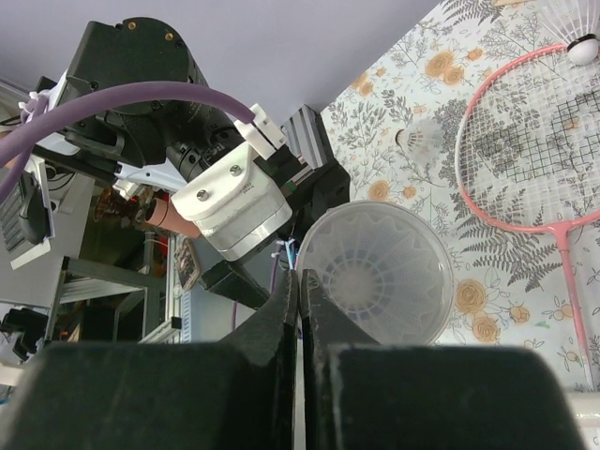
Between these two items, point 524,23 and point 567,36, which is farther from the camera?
point 524,23

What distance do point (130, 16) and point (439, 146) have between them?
1.773 feet

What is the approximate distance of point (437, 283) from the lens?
0.514 ft

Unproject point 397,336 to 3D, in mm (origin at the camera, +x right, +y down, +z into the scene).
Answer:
(39, 45, 153)

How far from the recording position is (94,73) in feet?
0.629

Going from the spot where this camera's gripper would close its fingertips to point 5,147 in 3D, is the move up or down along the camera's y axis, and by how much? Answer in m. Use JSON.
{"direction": "up", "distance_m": 0.048}

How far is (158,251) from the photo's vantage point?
265.9 centimetres

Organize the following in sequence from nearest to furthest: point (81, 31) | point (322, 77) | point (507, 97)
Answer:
point (507, 97)
point (81, 31)
point (322, 77)

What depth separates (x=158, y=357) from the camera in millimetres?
33

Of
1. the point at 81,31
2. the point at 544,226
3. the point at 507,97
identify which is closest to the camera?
the point at 544,226

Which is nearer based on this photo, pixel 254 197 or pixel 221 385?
pixel 221 385

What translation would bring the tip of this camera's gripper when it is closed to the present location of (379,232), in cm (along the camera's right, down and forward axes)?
(3.5, -1.8, 1.5)

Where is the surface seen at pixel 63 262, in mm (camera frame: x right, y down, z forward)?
(-1428, 202, 2158)

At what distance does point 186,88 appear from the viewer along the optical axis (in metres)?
0.146

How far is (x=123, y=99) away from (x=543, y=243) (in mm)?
420

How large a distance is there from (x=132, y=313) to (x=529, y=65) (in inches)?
102.57

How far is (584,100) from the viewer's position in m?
0.406

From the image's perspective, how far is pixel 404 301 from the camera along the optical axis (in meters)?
0.160

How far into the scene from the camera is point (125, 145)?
0.269m

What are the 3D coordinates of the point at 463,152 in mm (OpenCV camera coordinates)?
(214, -103, 490)

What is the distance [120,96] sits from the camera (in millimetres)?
136

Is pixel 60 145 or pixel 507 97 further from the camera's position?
pixel 507 97

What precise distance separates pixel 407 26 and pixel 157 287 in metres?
2.317

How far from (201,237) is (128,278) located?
1.759 meters

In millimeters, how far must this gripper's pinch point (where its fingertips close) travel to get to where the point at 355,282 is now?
30

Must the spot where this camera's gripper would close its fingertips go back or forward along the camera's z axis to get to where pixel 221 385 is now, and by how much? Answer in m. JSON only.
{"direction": "back", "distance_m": 0.118}

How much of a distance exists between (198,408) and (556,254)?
1.465ft
